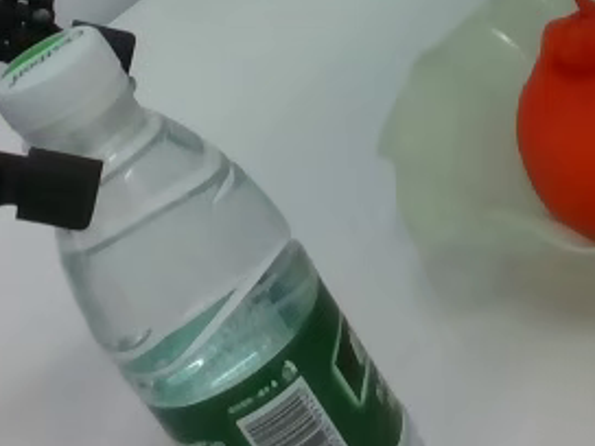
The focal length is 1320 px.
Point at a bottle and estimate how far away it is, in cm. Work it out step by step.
Location: (193, 285)
Edge pixels: (119, 365), (301, 248)
Span in pixels = √((301 − 119)² + (365 − 248)²) = 216 px
Physical span ≈ 5.7 cm
Depth = focal length × physical span ÷ span in pixels = 1320 × 5.7 ÷ 216 = 34.8 cm
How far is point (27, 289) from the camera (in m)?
0.667
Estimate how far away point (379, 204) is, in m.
0.576
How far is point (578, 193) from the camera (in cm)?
45.6
